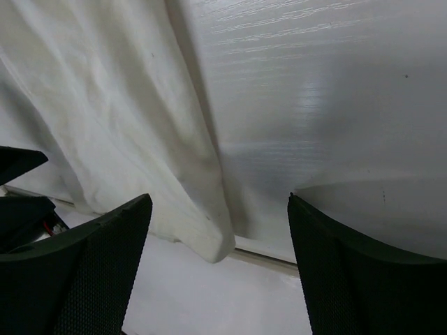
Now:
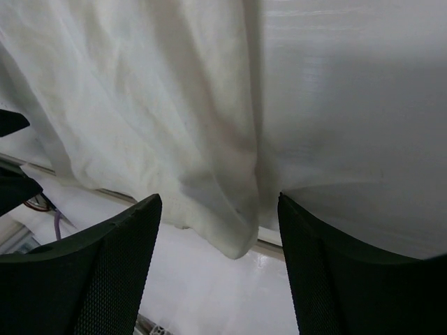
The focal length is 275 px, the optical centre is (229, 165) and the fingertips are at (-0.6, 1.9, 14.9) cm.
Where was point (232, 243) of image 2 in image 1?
[210, 249]
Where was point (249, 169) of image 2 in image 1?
[215, 183]
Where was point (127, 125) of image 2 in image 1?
[122, 155]
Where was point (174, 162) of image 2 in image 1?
[158, 182]
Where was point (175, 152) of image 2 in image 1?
[157, 173]
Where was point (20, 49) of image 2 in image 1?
[43, 105]
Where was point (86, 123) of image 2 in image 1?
[92, 157]
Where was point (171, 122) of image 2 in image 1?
[151, 149]
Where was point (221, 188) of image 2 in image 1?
[191, 200]
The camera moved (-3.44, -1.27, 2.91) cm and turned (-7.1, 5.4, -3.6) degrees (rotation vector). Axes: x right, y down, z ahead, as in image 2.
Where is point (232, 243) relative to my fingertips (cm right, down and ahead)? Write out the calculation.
Same point in image 1: (210, 249)
Lens distortion: small
Without the rotation = (210, 249) rotated by (7.1, -5.4, 3.6) degrees = (181, 212)
Parallax in x = 181 - 232 = -51 px
Pixels from centre = 181 - 229 = -48 px
Depth = (focal length * move right - pixels from centre * move ahead) / parallax = (275 * (-3.44) - (-48) * 2.91) / (-51) = (-946 - (-139.68)) / (-51) = -806.32 / (-51) = 15.8 cm
Right of the camera = (x - centre x) * depth / focal length = (232 - 229) * 15.8 / 275 = 0.2 cm
Down from the camera = (y - centre y) * depth / focal length = (243 - 165) * 15.8 / 275 = 4.5 cm
Offset = (right, down, depth) - fingertips = (0.2, 4.5, 15.8) - (-0.6, 1.9, 14.9) = (0.8, 2.6, 0.9) cm
Between the fingers? no
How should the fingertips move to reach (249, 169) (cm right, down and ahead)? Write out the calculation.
Same point in image 1: (215, 183)
Lens distortion: small
Without the rotation = (215, 183) rotated by (7.1, -5.4, 3.6) degrees = (189, 147)
Parallax in x = 189 - 249 = -60 px
Pixels from centre = 189 - 229 = -40 px
Depth = (focal length * move right - pixels from centre * move ahead) / parallax = (275 * (-3.44) - (-40) * 2.91) / (-60) = (-946 - (-116.4)) / (-60) = -829.6 / (-60) = 13.8 cm
Right of the camera = (x - centre x) * depth / focal length = (249 - 229) * 13.8 / 275 = 1.0 cm
Down from the camera = (y - centre y) * depth / focal length = (169 - 165) * 13.8 / 275 = 0.2 cm
Offset = (right, down, depth) - fingertips = (1.0, 0.2, 13.8) - (-0.6, 1.9, 14.9) = (1.6, -1.7, -1.1) cm
Between the fingers? no
